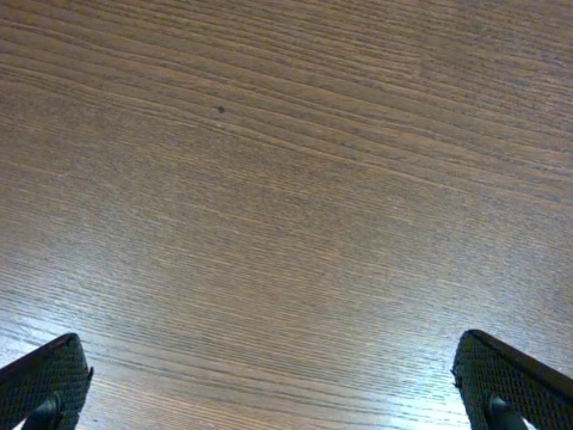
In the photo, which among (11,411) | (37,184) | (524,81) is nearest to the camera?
(11,411)

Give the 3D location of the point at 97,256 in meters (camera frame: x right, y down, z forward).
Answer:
(-0.118, 0.026, 0.237)

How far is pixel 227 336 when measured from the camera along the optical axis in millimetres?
243

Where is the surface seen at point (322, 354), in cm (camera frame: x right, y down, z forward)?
(2.2, 8.7, 24.2)

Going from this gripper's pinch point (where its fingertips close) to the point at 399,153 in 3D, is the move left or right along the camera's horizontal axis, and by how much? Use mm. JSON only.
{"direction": "right", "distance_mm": 65}

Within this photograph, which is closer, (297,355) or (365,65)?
(365,65)

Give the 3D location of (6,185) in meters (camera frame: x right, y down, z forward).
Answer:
(-0.172, -0.018, 0.231)

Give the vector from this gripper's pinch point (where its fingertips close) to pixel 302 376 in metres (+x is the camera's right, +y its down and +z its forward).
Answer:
(0.014, 0.069, 0.151)

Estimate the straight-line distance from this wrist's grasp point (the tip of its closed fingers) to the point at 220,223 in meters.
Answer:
0.14

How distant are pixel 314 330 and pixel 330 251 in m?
0.05

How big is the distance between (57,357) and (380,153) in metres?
0.18

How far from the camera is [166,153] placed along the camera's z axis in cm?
22.2

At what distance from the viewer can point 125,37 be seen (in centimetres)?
21.0

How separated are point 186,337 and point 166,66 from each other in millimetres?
164

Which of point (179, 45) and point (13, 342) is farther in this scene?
point (13, 342)

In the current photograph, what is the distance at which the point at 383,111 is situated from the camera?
21.1 centimetres

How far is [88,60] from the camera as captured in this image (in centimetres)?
21.4

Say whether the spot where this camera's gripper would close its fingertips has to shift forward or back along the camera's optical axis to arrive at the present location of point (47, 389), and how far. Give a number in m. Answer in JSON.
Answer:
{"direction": "back", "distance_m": 0.018}

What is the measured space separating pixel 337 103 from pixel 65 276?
19.8 centimetres

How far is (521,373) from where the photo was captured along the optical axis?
0.07 m

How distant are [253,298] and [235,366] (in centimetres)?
4.9

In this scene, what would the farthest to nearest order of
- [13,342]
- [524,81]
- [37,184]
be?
[13,342], [37,184], [524,81]

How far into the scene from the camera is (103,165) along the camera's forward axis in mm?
225

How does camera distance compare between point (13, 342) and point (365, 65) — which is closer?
point (365, 65)

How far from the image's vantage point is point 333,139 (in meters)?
0.21

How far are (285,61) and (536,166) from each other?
0.15m

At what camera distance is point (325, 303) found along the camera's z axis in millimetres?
235
